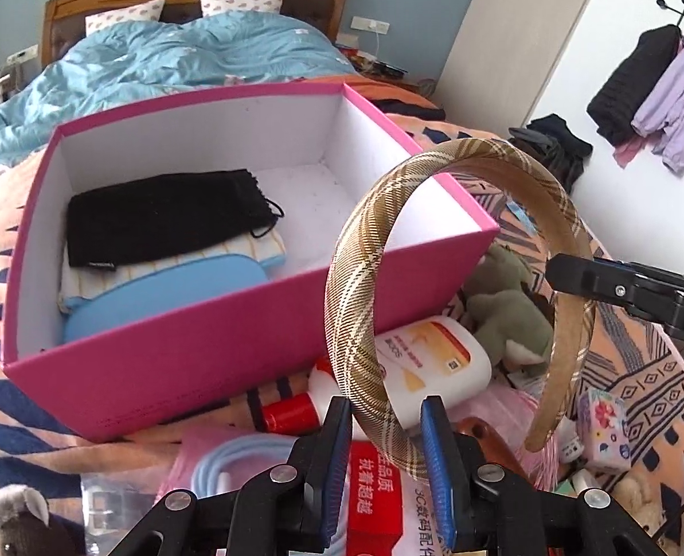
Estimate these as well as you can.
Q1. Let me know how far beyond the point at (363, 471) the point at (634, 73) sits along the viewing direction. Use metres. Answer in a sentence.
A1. Seen from the camera, the point at (634, 73) lies further off than the point at (363, 471) by about 0.752 m.

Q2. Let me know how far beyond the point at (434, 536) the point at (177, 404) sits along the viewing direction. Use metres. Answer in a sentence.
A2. Seen from the camera, the point at (177, 404) lies further off than the point at (434, 536) by about 0.053 m.

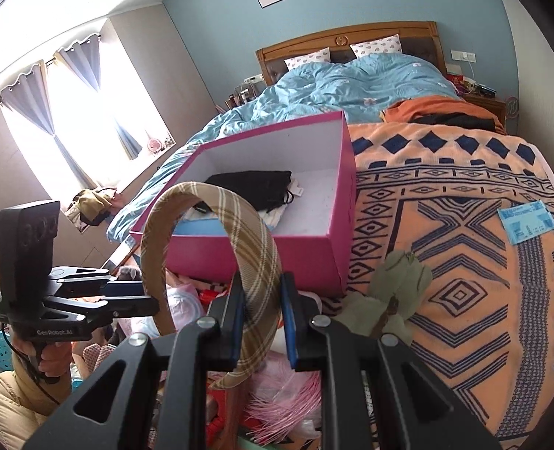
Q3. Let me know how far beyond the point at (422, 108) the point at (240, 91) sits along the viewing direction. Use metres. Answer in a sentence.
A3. Seen from the camera, the point at (240, 91) lies further off than the point at (422, 108) by about 1.708 m.

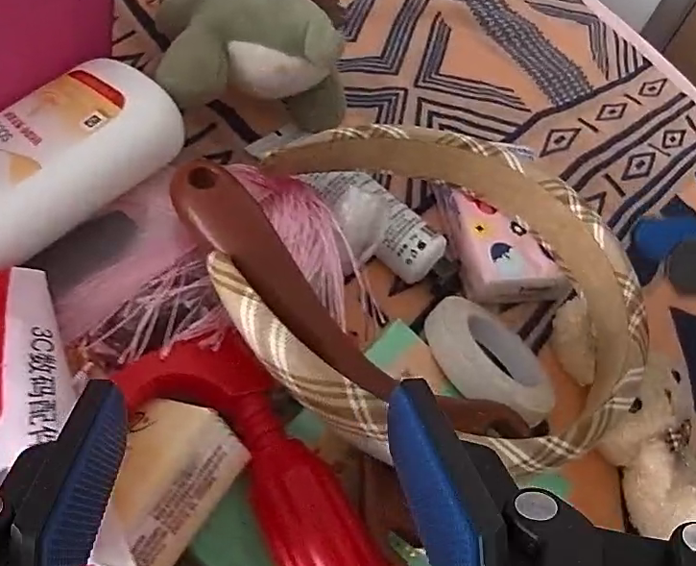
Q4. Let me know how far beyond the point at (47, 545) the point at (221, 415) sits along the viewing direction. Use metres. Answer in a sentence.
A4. Seen from the camera, the point at (221, 415) lies further off than the point at (47, 545) by about 0.099 m.

